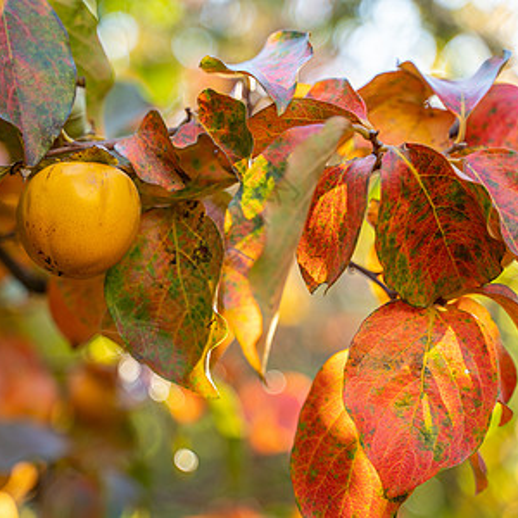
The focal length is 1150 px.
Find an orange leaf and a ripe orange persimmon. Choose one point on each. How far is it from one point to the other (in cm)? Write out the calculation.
Orange leaf: at (420, 391), depth: about 60.5 cm
Ripe orange persimmon: at (78, 218), depth: about 61.7 cm
Difference in the image plane: about 20.3 cm
Depth difference = 61.7 - 60.5 = 1.2 cm
Distance = sqrt(difference in the image plane^2 + depth difference^2) = sqrt(20.3^2 + 1.2^2) = 20.3 cm
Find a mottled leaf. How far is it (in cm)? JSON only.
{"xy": [270, 232], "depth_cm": 52.5}
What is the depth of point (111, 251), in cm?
63.0
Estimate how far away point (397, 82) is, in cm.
76.0
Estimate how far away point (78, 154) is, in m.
0.638
